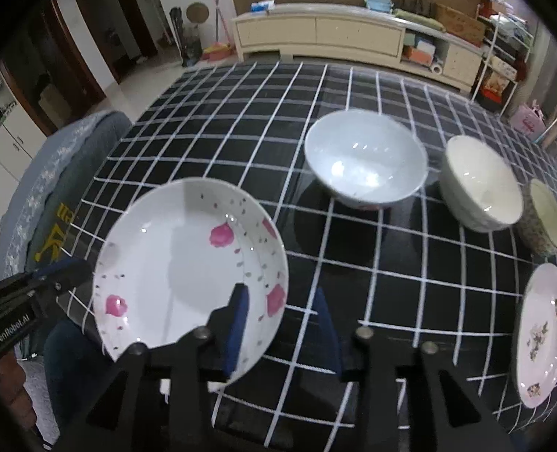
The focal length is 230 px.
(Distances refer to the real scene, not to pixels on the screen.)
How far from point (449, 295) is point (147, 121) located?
1.804 feet

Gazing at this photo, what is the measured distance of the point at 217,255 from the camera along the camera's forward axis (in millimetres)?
203

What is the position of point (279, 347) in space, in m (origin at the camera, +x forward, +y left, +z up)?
(0.171, 0.000, -0.102)

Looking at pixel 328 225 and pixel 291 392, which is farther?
pixel 328 225

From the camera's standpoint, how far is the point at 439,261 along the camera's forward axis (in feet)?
0.602

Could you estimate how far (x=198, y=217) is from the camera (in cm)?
21.7

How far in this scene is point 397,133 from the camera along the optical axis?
0.649 ft

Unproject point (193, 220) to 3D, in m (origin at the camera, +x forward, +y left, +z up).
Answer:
(0.218, 0.087, 0.006)

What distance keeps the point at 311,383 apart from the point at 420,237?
174 mm

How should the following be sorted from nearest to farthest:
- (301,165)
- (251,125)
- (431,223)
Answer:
(431,223)
(301,165)
(251,125)

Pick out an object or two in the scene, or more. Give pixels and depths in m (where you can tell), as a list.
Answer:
- counter [244,104]: 0.331 m
- pale bluish-white bowl [366,159]: 0.223 m
- smaller patterned bowl [546,213]
- long cream sideboard [318,31]
- cream bowl [480,183]

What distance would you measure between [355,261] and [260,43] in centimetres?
172.3

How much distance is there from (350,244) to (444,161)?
13.2 cm

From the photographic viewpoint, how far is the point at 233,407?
0.480 ft

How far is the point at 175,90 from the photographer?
0.411 m

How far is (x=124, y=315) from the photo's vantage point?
6.86 inches

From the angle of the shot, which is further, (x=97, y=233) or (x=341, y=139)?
(x=97, y=233)

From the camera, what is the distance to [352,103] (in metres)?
0.303
